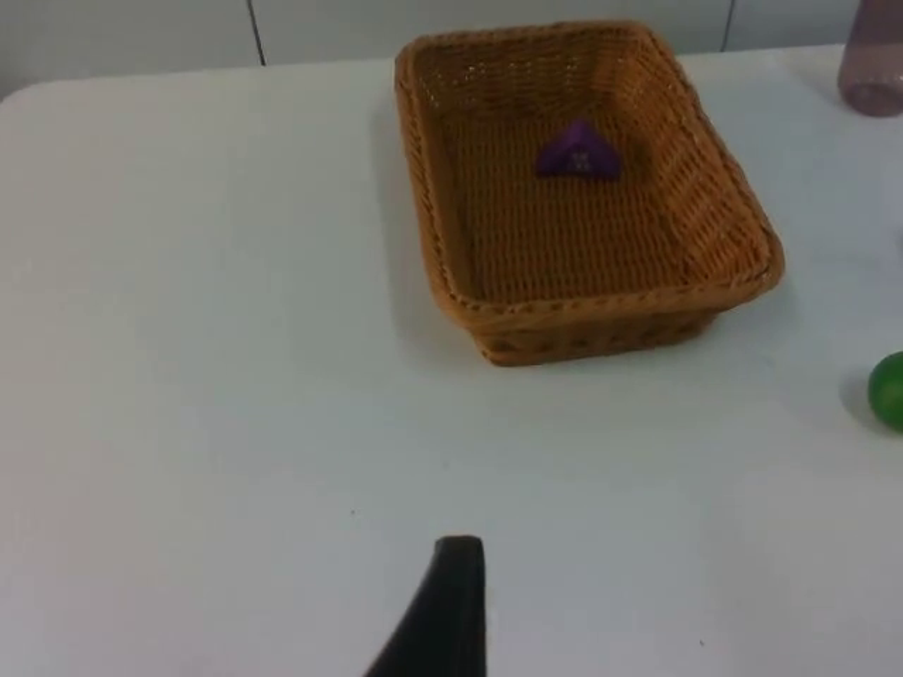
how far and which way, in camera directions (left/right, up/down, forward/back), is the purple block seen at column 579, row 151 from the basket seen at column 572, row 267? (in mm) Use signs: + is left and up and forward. [-11, 88, 45]
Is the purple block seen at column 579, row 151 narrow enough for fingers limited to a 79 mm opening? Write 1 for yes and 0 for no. 1
